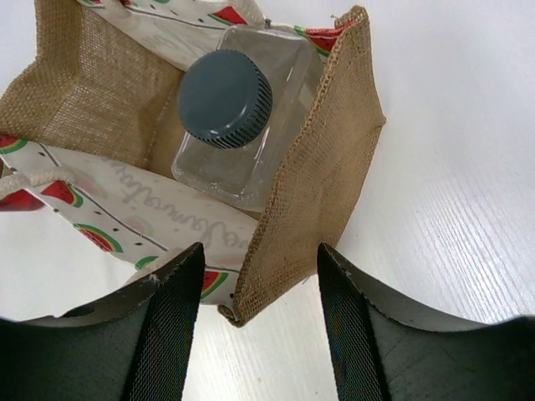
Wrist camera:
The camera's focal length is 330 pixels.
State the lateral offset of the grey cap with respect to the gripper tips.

0.4 in left.

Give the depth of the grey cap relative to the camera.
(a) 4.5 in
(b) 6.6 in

(a)

